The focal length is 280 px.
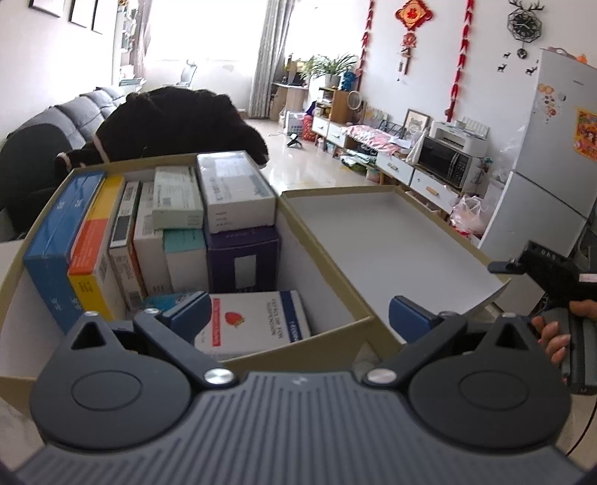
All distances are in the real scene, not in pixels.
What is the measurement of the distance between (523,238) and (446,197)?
0.76m

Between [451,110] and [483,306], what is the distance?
2184 mm

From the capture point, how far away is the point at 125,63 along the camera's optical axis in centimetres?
291.6

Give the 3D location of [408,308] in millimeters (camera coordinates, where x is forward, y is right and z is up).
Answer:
(117, 49, -35)

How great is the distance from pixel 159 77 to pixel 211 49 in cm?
93.8

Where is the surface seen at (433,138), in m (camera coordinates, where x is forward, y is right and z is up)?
(1.819, 0.973, 0.690)

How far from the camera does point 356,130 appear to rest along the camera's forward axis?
2667 mm

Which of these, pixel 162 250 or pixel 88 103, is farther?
pixel 88 103

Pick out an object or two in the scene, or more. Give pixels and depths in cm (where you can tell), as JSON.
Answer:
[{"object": "purple carton", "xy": [243, 257], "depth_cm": 24.5}, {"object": "pale green carton", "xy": [177, 198], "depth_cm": 25.5}, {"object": "teal carton", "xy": [185, 254], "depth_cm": 23.0}, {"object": "box", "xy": [22, 246]}, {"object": "lid", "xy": [392, 239], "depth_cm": 43.3}, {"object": "white carton", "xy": [235, 187], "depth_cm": 26.1}]

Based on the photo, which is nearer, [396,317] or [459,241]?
[396,317]

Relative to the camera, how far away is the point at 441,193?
1.85m

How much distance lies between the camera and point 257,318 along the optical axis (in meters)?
0.20

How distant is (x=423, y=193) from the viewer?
2.02 m

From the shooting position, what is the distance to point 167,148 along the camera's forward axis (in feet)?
2.50

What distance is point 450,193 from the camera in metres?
1.78

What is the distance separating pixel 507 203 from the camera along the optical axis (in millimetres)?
1196

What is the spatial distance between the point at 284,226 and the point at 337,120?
3.08 meters

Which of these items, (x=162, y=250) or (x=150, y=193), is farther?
(x=150, y=193)
